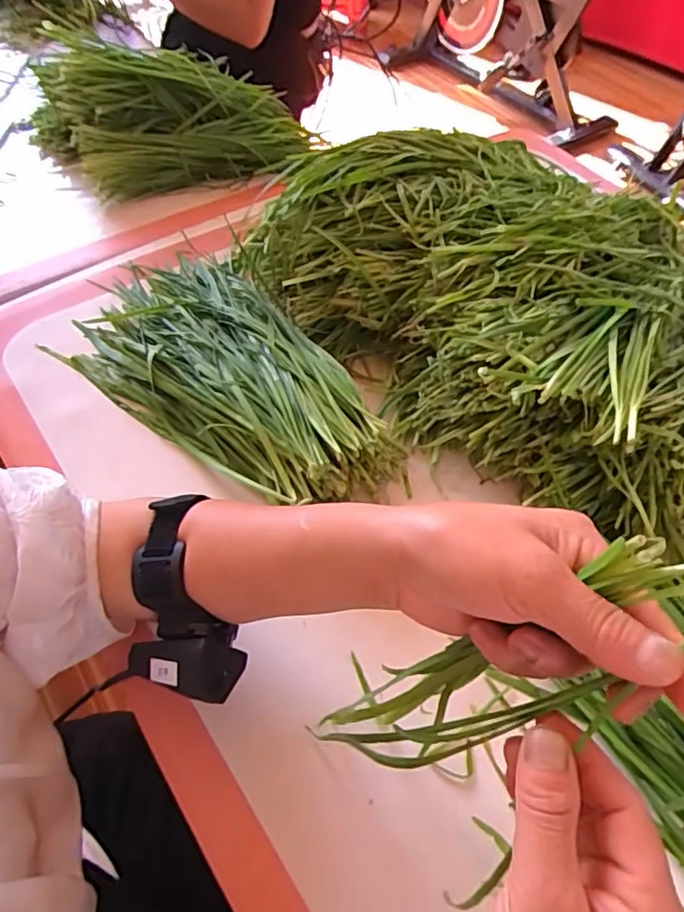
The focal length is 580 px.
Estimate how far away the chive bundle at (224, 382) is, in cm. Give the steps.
Edges: (115, 287), (381, 488)
Real span ≈ 28.9 cm
Span in the image = √((381 - 115)² + (488 - 287)²) = 333 px
Distance from the camera = focal length × real span / span in the image = 580 × 28.9 / 333 = 50.3 cm
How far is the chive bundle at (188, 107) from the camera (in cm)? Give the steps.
Edges: (38, 109), (308, 151)
Real span ≈ 32.7 cm
Span in the image = √((308 - 38)² + (151 - 109)²) = 273 px
Distance from the camera = focal length × real span / span in the image = 580 × 32.7 / 273 = 69.5 cm
